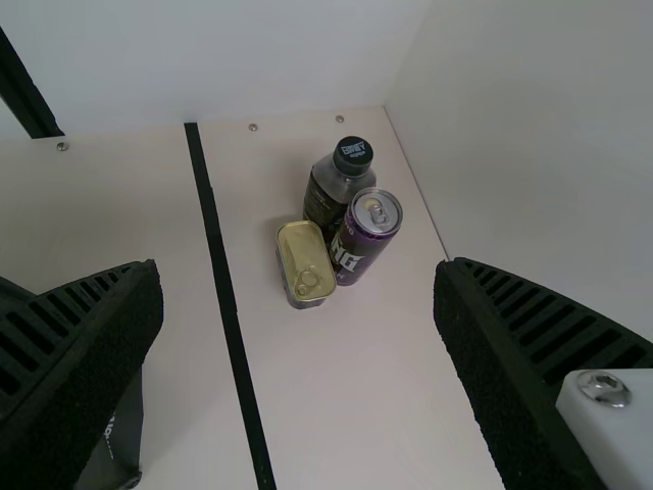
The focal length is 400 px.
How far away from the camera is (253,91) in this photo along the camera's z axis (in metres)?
0.567

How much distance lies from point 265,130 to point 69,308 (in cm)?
55.4

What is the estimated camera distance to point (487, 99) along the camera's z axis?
0.454 metres

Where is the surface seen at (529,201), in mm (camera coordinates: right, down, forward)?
(215, -46, 425)

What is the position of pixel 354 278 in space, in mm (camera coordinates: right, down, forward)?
(34, 42, 500)

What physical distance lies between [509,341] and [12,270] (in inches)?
21.47

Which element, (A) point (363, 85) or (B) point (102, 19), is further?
(A) point (363, 85)

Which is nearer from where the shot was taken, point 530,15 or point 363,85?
point 530,15

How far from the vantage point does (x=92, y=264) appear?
473 mm

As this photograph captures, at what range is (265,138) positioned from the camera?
0.600m

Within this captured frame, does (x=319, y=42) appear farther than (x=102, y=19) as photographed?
Yes

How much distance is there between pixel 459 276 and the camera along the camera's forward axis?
3.97 inches

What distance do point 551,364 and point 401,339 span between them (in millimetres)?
452

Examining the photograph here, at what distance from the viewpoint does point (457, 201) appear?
1.764 feet

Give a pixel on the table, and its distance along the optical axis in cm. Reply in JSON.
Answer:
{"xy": [337, 388], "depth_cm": 46.8}

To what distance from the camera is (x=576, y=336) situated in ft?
0.252

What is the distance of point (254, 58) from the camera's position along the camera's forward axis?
0.517 m

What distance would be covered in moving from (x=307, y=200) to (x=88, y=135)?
32.3 centimetres
